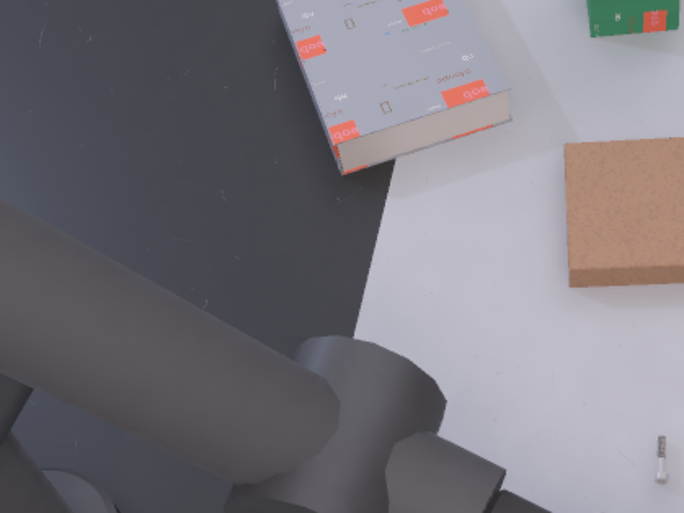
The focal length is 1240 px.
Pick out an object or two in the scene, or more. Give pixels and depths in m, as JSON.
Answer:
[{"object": "book", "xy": [390, 54], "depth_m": 0.893}, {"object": "box", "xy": [653, 213], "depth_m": 0.779}]

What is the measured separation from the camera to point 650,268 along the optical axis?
2.482 ft

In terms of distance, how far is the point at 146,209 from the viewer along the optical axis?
34.80 inches

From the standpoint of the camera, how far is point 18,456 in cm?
62.2

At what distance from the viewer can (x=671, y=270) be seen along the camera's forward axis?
75.6 centimetres

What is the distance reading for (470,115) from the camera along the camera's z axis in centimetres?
86.4

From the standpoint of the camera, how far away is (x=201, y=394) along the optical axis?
19.23 inches

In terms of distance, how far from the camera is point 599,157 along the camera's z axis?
815mm

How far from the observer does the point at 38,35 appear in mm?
1024
